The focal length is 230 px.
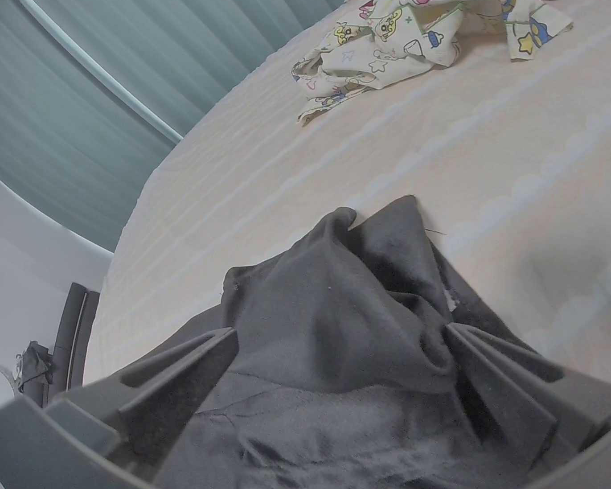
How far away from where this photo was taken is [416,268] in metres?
0.12

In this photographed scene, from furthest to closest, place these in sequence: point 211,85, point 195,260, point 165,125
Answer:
point 165,125 > point 211,85 > point 195,260

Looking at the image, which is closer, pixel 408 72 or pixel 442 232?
pixel 442 232

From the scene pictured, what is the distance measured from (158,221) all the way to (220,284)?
456 mm

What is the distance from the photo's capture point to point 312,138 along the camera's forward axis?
0.911 feet

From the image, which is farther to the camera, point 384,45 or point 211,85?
point 211,85

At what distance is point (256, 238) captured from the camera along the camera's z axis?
257mm

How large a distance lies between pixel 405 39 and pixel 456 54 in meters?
0.06

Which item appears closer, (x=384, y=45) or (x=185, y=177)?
(x=384, y=45)

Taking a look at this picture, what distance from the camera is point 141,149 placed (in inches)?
54.98

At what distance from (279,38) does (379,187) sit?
57.08 inches

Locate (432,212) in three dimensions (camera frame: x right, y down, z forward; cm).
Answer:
(8.8, -2.1, 14.4)

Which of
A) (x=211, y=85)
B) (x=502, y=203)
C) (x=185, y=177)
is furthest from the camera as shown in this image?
(x=211, y=85)

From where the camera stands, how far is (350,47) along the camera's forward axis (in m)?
0.24

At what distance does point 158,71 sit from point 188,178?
113.1 cm

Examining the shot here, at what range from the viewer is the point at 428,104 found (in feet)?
0.59

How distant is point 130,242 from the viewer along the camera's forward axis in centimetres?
77.2

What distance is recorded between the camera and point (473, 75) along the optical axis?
157 millimetres

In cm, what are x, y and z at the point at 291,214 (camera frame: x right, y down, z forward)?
(-1.5, -3.0, 23.8)

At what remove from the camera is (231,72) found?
115.0 cm

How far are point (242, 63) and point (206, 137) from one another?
0.82 meters

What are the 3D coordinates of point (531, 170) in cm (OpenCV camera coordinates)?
(14.9, -4.5, 10.5)
